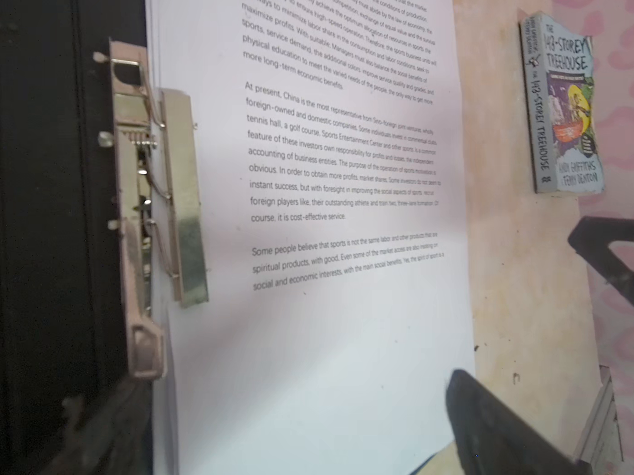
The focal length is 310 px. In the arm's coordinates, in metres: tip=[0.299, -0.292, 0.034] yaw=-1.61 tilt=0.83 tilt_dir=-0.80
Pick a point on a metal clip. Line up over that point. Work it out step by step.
Metal clip: pixel (186, 204)
Where the gripper would land: (242, 359)
Gap right in the image ≈ -0.024 m
Gap up in the image ≈ 0.055 m
Image right, in the arm's axes = (cos(yaw), sin(yaw)) = (cos(-1.61), sin(-1.61)) = (-0.039, -0.999)
Image up, in the arm's axes = (-sin(yaw), cos(yaw)) = (0.999, -0.039)
Move = gap right · image right + gap up · image up = -0.024 · (-0.039, -0.999) + 0.055 · (0.999, -0.039) = (0.056, 0.022) m
Target = tip + move = (0.299, -0.292) + (0.056, 0.022) = (0.355, -0.270) m
Distance to move = √(0.056² + 0.022²) = 0.060 m
Already lined up (within 0.02 m)? 0.060 ≥ 0.02, so no
